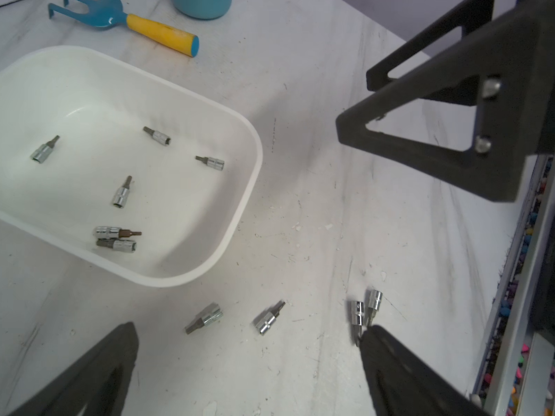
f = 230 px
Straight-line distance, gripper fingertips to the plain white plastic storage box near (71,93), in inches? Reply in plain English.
Roughly 12.1 inches.

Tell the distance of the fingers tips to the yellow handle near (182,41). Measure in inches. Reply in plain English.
Distance is 14.3 inches.

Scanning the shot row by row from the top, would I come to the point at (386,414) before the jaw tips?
No.

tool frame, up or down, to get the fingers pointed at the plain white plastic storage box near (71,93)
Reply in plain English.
The gripper should go up.

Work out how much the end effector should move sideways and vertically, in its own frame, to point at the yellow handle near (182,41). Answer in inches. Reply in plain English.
Shift 3.8 inches left and 5.2 inches up.

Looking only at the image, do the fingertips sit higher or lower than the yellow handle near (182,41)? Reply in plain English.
The fingertips are lower in the image.

